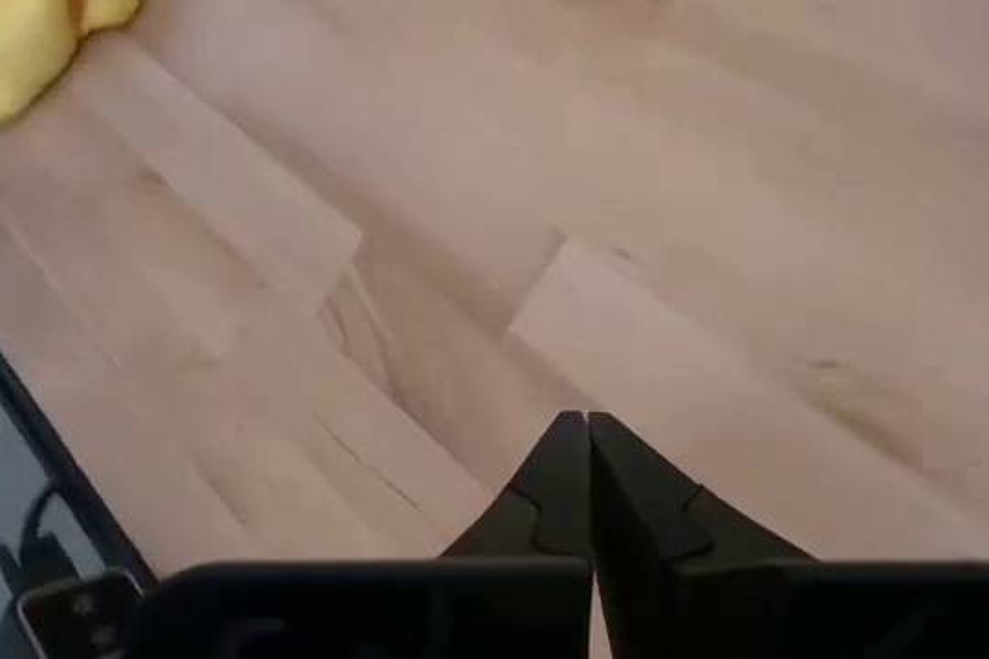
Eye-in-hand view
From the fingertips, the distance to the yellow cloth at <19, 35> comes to 0.418 m.
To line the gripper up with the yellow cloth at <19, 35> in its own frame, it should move 0.302 m left and 0.096 m up.
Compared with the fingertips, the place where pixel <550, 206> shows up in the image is higher.
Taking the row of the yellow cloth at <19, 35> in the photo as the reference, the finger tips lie below it.
